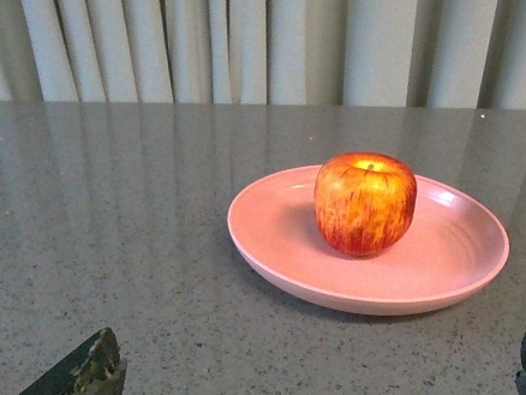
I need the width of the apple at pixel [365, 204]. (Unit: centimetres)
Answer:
approximately 6.6 centimetres
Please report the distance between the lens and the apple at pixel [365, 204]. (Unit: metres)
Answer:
approximately 0.301 metres
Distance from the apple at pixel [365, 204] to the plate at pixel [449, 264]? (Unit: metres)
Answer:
approximately 0.081 metres
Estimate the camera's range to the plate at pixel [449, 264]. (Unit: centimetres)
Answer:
approximately 33.0 centimetres
